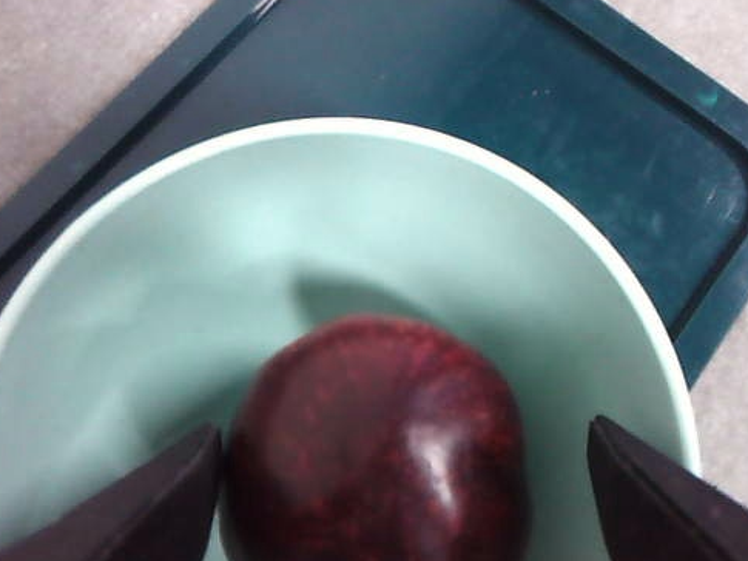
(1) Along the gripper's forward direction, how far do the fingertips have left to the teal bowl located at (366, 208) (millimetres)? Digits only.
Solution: 40
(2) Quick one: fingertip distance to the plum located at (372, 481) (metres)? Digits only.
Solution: 0.019
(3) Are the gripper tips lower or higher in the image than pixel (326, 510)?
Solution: higher
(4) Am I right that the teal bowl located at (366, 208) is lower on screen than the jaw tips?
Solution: no
